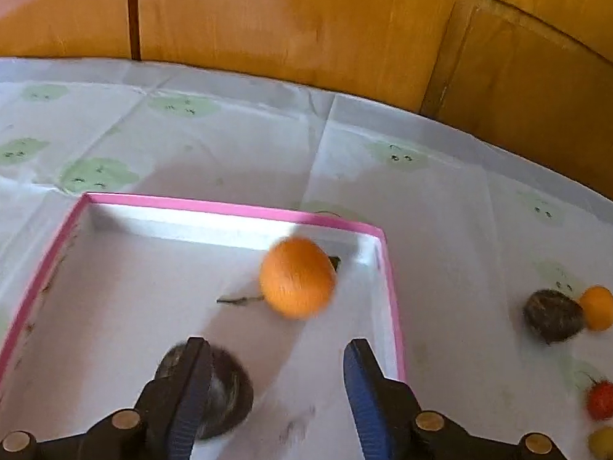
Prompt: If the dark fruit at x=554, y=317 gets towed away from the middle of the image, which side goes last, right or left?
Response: left

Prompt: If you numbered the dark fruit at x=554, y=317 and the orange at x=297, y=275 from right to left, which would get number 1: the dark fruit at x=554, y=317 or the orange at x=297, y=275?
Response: the dark fruit

